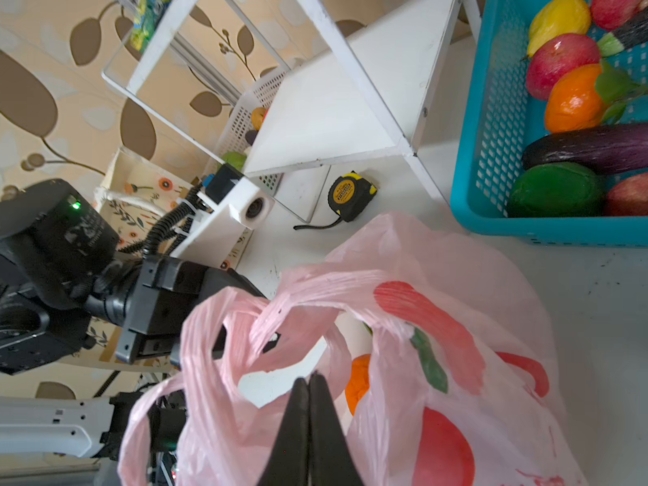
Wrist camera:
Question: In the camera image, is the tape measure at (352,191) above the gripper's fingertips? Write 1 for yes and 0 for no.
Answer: 1

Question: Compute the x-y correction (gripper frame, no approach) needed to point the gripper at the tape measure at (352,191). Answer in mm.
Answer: right 73 mm, then down 50 mm

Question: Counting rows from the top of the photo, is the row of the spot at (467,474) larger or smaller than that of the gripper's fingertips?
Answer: larger

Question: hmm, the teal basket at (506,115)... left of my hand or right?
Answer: right

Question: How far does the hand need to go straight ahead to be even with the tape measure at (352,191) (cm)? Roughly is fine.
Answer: about 36 cm

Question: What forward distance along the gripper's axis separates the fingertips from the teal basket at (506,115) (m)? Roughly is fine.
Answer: about 0.25 m

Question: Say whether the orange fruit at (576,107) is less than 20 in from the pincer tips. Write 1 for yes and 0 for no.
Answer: 1

